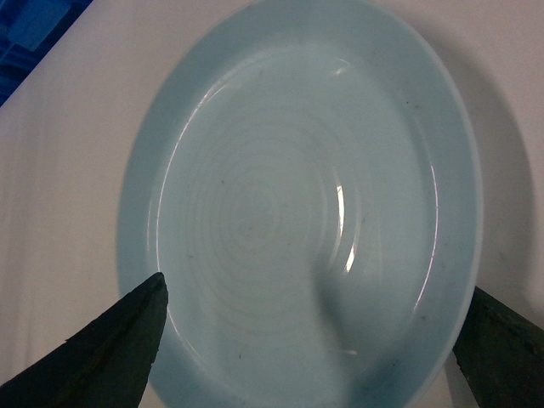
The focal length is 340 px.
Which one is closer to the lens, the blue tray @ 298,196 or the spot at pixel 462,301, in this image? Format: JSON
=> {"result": "spot at pixel 462,301"}
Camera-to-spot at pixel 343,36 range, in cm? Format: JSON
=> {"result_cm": 12}
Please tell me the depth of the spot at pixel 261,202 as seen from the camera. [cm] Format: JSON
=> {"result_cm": 15}
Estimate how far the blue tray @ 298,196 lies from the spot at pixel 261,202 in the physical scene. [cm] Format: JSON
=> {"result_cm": 2}
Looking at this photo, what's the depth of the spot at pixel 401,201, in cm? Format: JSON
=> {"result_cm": 11}
